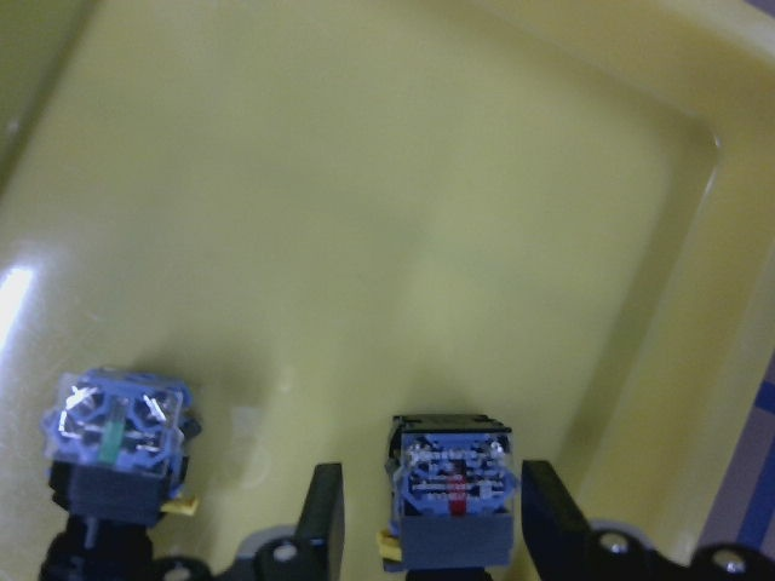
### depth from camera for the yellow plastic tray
Roughly 194 mm.

